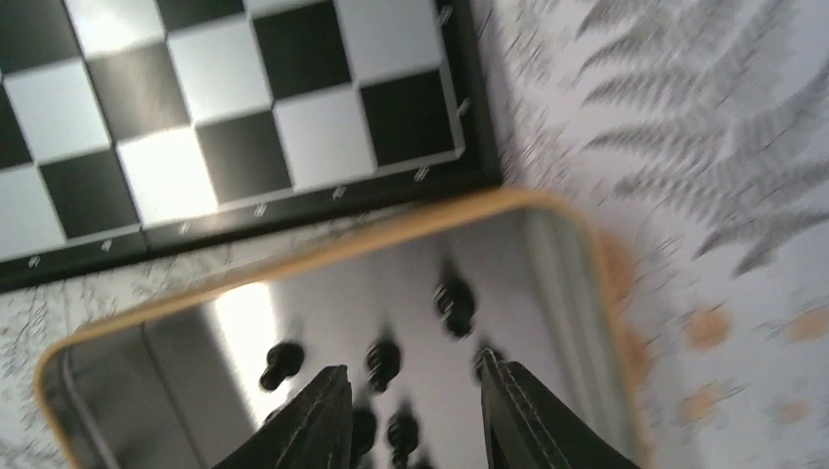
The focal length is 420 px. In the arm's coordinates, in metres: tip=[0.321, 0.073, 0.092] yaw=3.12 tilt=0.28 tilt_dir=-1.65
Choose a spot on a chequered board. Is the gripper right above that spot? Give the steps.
Chequered board: at (194, 107)
Where the gripper would land: (423, 286)
Offset right in the image ~ -0.085 m
Offset up in the image ~ 0.072 m
Image right, in the arm's axes = (cos(yaw), sin(yaw)) = (cos(3.12), sin(3.12)) = (-1.000, 0.022)
Image up, in the arm's axes = (-sin(yaw), cos(yaw)) = (-0.022, -1.000)
Move = offset right * image right + offset up * image up = -0.085 * (-1.000, 0.022) + 0.072 * (-0.022, -1.000) = (0.083, -0.074) m
Goal = tip + move = (0.321, 0.073) + (0.083, -0.074) = (0.404, -0.001) m
Distance to move = sqrt(0.083**2 + (-0.074)**2) = 0.111 m
Lined up (within 0.02 m)? 0.111 >= 0.02, so no
